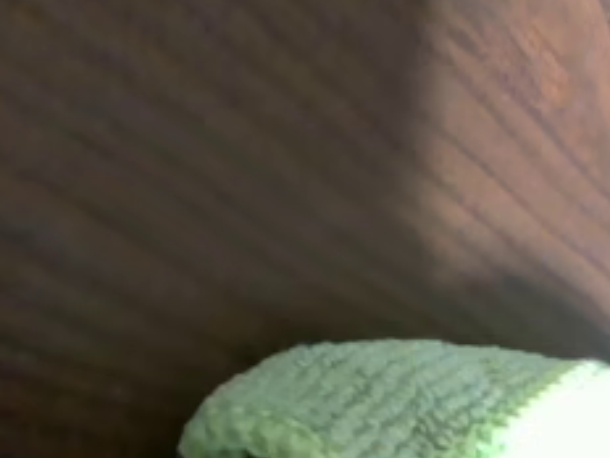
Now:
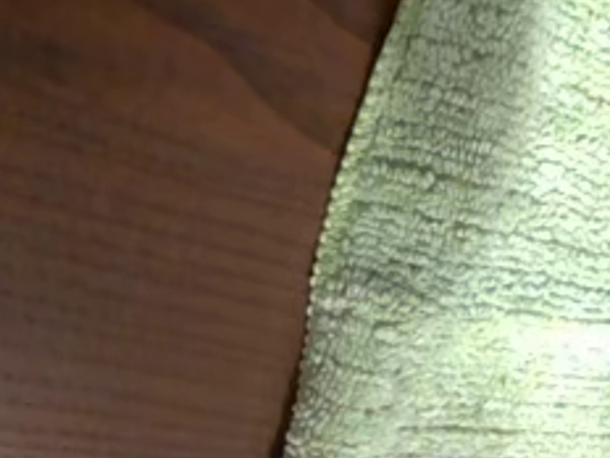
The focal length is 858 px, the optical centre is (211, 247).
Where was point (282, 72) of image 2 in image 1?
out of view
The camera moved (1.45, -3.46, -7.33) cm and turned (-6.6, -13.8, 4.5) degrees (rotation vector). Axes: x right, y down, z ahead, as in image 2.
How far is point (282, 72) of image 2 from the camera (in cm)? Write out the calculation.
In image 1: out of view, so can't triangulate
Estimated depth ≈ 13.9 cm
